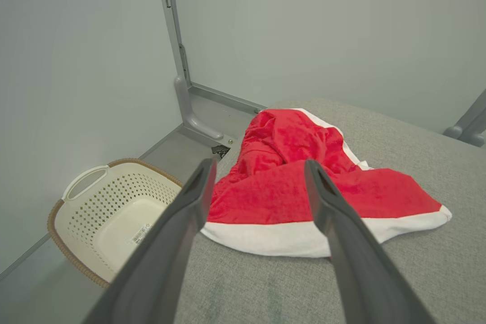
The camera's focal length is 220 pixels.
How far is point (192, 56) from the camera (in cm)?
90.5
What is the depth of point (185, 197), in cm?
7.9
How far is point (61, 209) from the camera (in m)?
0.475
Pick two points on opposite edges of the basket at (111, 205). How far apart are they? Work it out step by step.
True span ≈ 26.3 cm
Opposite edges: (69, 260), (144, 162)
Span in the image = sqrt((144 - 69)^2 + (260 - 162)^2) = 123 px
